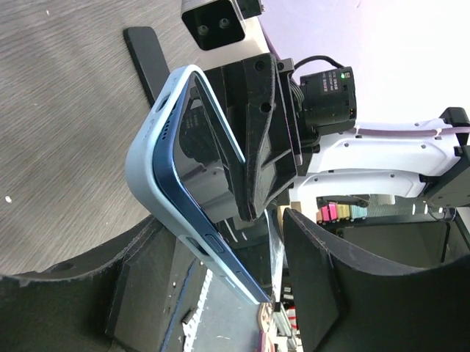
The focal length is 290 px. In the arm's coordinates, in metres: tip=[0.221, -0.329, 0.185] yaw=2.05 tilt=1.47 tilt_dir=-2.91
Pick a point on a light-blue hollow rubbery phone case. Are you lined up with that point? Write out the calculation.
Light-blue hollow rubbery phone case: pixel (144, 187)
Where the gripper would land if lowered straight down: (13, 240)
Gap right in the picture ≈ -0.062 m (as if seen from straight overhead; perspective puts the point's pixel right of the landing spot)
Gap up in the picture ≈ -0.009 m (as if seen from straight overhead; perspective puts the point's pixel above the landing spot)
Picture right, in the arm's axes = (cos(yaw), sin(yaw)) = (cos(2.05), sin(2.05)) = (-0.461, 0.887)
Picture up, in the arm's axes = (-sin(yaw), cos(yaw)) = (-0.887, -0.461)
Move = gap right × picture right + gap up × picture up = -0.062 × (-0.461, 0.887) + (-0.009) × (-0.887, -0.461) = (0.037, -0.051) m
New position = tip + move = (0.221, -0.329) + (0.037, -0.051) = (0.258, -0.380) m
Distance to move = √(0.037² + (-0.051)²) = 0.063 m
Lined up (within 0.02 m)? 0.063 ≥ 0.02, so no
